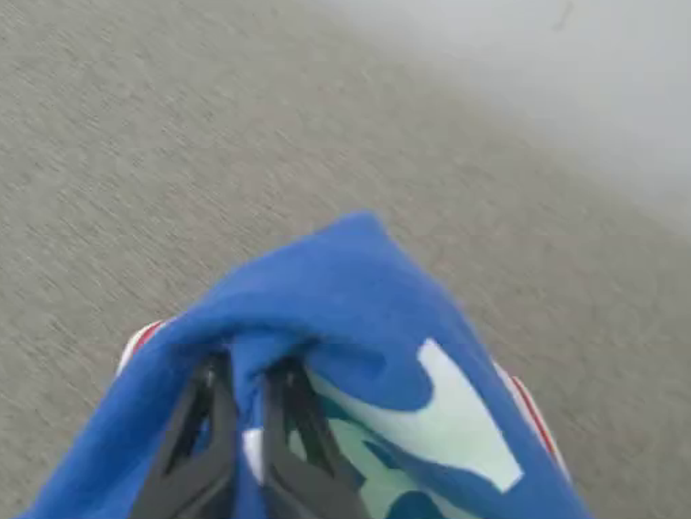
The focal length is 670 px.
<question>What is the true 3D distance from point 94,260 to point 50,200? Give it in centimeters. Return JSON.</question>
<answer>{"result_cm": 3.5}</answer>
<question>distance from camera to point 129,141? Give it in centimeters. Return JSON.</question>
<answer>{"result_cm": 28.9}</answer>
<question>Quick one: depth of point 577,290? Give it in centimeters. Return JSON.</question>
<answer>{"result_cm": 30.4}</answer>
<question>Of point 18,262 and point 636,363, which sits deeper in the scene? Return JSON.</question>
<answer>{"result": "point 636,363"}</answer>
<question>Does point 559,185 appear closer to the camera than point 94,260 in this picture? Return JSON.</question>
<answer>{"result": false}</answer>
<question>What's the straight distance from point 559,185 over to point 577,290? Give it in centimeters. Return JSON.</question>
<answer>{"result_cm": 5.9}</answer>
